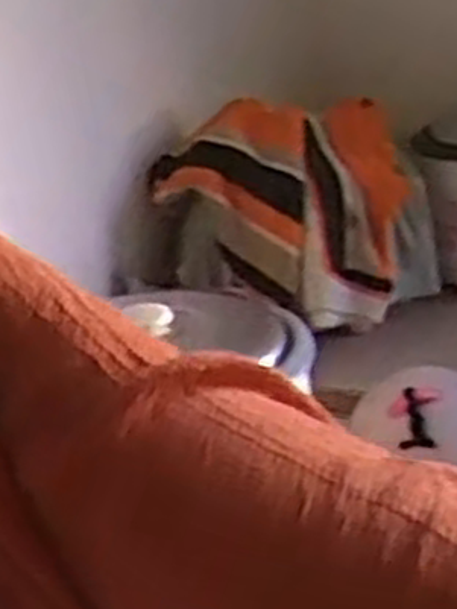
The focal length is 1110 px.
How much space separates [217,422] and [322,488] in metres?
0.03

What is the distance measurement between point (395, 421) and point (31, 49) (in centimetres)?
61.1

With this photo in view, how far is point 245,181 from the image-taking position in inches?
55.48

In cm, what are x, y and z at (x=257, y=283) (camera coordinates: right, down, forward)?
(3.8, -2.7, 146.4)

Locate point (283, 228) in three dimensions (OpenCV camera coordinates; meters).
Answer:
(0.069, -0.094, 1.422)

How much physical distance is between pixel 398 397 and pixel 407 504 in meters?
1.04

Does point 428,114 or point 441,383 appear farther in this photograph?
point 428,114

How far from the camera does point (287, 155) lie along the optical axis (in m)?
1.44

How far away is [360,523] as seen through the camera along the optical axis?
9.48 inches

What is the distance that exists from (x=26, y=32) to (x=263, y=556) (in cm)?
115.4

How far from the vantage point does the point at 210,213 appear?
1.43 meters

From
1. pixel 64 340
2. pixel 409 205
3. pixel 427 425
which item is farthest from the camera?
pixel 409 205

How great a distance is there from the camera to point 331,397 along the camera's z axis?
55.33 inches

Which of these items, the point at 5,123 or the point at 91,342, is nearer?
the point at 91,342

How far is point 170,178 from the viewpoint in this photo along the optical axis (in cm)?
144.0

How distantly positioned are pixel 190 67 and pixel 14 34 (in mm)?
242

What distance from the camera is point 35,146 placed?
60.10 inches

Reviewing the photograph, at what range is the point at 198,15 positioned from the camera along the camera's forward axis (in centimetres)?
133.5

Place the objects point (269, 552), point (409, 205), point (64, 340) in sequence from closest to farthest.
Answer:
point (269, 552)
point (64, 340)
point (409, 205)

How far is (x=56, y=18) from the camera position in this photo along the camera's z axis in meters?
1.28

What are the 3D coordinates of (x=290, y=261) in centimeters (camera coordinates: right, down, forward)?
(8.0, -5.3, 144.0)

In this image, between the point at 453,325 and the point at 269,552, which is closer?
the point at 269,552

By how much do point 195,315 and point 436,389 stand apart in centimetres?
34.6
